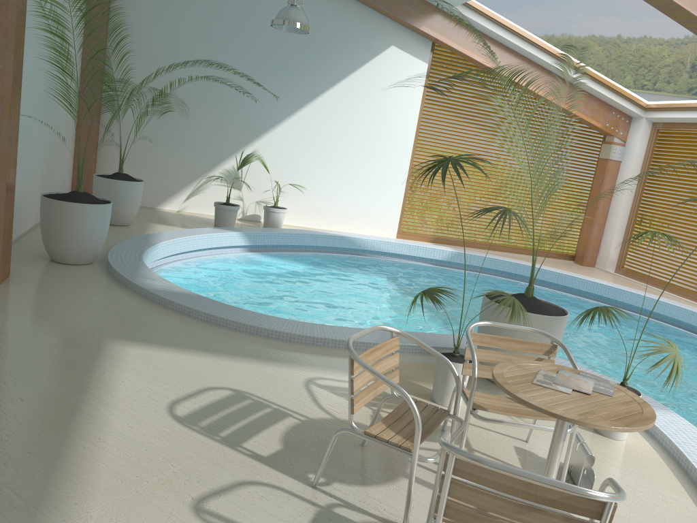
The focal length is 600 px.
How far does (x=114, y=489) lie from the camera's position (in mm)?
2622

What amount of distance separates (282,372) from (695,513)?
260cm

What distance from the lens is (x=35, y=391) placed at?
3361mm

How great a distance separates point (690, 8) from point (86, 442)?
663 centimetres

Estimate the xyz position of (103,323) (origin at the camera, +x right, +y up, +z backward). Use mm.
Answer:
(-1860, -467, -4575)

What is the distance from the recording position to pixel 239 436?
325 cm

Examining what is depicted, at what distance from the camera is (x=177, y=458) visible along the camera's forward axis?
9.65 ft

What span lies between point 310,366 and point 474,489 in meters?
2.50

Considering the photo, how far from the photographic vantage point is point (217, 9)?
32.3 ft

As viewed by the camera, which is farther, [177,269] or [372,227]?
[372,227]

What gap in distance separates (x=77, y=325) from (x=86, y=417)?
1.44m

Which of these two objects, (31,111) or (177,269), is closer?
(31,111)

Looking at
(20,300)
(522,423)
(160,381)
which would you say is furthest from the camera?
(20,300)

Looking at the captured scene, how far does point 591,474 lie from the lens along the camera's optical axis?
332 centimetres

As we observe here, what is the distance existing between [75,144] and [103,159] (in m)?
0.53

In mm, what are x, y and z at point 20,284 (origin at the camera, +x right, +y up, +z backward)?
(-2801, -194, -5147)

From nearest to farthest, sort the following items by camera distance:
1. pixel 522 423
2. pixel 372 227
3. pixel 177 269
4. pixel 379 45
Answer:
1. pixel 522 423
2. pixel 177 269
3. pixel 379 45
4. pixel 372 227

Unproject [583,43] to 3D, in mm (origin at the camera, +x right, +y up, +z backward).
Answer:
(6512, 6022, -16714)

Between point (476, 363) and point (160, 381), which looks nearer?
point (476, 363)

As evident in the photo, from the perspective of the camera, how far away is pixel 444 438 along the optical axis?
81.7 inches

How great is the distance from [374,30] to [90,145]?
16.9ft

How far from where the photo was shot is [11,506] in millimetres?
2403

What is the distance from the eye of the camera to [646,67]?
16.1 metres
